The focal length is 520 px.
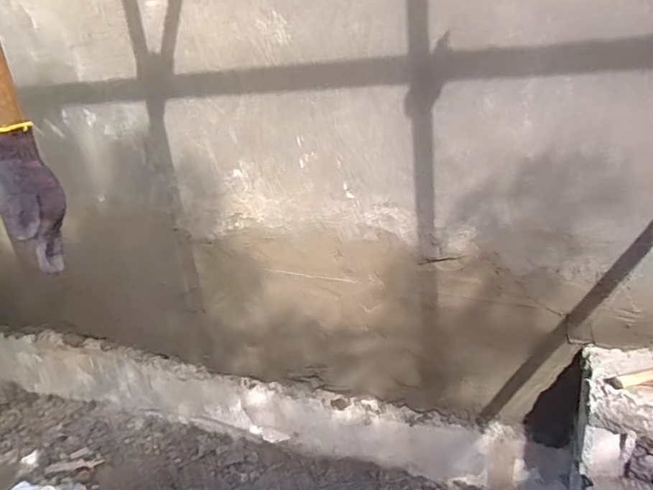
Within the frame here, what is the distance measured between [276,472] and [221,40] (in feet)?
4.85

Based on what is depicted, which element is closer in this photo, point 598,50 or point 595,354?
point 598,50

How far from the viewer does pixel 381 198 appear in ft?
4.90

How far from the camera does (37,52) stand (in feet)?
5.50

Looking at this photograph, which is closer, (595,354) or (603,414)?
(603,414)

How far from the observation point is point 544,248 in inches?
53.76

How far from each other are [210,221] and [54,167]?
58.5cm

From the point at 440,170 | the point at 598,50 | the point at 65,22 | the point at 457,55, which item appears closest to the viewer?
the point at 598,50

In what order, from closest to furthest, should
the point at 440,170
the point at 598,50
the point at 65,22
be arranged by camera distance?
the point at 598,50 → the point at 440,170 → the point at 65,22

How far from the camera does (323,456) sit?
1.93 m

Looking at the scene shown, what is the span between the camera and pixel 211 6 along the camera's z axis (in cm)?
144.6

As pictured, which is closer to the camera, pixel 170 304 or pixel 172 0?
pixel 172 0

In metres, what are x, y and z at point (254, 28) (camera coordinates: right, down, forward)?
(-0.191, -0.580, 1.432)

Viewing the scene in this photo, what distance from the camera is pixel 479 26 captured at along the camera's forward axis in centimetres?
122.3

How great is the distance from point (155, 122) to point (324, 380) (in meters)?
1.01

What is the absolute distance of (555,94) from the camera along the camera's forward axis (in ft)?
3.97

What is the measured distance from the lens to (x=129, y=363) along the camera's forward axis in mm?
2134

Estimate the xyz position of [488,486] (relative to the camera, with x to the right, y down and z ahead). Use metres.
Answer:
(0.536, 0.797, 1.682)

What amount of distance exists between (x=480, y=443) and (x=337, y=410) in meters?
0.50

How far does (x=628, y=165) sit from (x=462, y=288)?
53.7cm

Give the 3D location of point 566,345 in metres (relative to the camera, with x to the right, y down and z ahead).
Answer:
(0.672, 0.281, 1.425)

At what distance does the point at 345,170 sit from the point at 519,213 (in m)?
0.49

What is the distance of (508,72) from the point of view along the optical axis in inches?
48.72
